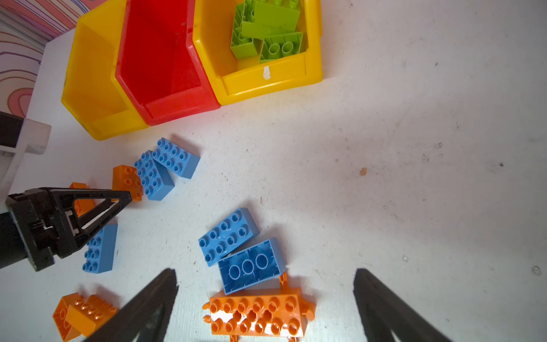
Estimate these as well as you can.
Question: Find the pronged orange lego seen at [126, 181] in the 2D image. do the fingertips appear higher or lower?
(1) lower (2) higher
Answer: (1)

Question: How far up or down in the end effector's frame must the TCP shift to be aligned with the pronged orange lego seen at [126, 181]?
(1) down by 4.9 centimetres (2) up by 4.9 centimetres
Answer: (1)

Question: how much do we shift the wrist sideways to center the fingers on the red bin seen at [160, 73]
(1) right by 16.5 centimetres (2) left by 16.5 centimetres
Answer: (2)

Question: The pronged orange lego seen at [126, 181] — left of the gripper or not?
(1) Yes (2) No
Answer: (1)

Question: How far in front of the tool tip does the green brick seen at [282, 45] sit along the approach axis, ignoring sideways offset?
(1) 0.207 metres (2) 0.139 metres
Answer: (1)

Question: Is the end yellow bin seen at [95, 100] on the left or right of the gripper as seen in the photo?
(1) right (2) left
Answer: (2)

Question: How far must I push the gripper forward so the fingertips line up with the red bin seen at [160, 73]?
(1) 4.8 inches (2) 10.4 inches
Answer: (2)

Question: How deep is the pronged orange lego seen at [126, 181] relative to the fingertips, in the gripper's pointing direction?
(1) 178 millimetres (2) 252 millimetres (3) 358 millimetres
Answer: (1)

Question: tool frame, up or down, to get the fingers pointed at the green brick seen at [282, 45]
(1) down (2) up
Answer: (2)

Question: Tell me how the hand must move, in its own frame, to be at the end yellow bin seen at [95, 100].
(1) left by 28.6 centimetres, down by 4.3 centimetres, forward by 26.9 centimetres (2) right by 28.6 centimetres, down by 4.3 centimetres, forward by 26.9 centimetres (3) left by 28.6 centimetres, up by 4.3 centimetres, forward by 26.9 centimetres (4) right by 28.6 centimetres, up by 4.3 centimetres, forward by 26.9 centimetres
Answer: (3)

